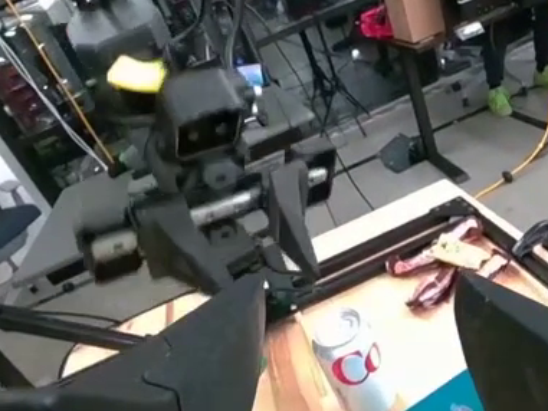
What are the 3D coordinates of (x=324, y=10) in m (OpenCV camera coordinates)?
(0.373, -1.411, 3.378)

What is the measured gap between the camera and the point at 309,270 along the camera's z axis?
28.7 centimetres

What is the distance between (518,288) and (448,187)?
0.30 metres

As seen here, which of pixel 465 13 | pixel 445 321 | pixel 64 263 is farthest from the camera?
pixel 465 13

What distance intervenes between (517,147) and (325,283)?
7.356ft

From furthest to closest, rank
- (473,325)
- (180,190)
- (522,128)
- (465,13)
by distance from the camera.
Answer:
(522,128)
(465,13)
(180,190)
(473,325)

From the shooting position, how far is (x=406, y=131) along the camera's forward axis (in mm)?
3217

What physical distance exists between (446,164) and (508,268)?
2140 mm

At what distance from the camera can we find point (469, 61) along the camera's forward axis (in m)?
3.41

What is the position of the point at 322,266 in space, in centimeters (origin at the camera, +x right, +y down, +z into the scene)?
(8.2, 10.0, 75.8)

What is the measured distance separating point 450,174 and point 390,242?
1962mm

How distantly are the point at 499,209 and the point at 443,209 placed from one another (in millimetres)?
1561

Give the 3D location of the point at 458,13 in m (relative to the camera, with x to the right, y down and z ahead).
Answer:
(0.843, -0.877, 2.062)

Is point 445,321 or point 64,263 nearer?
point 445,321

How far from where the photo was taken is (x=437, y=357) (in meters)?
0.54

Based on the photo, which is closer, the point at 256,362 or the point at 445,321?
the point at 256,362

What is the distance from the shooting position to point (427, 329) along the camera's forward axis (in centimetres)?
58.0

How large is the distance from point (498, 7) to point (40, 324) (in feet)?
7.26

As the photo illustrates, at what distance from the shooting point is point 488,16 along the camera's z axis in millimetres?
2056

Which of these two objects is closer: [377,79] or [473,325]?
[473,325]

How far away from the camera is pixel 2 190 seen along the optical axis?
10.871 feet

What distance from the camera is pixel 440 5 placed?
6.949 ft

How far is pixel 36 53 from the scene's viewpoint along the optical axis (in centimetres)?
337.7
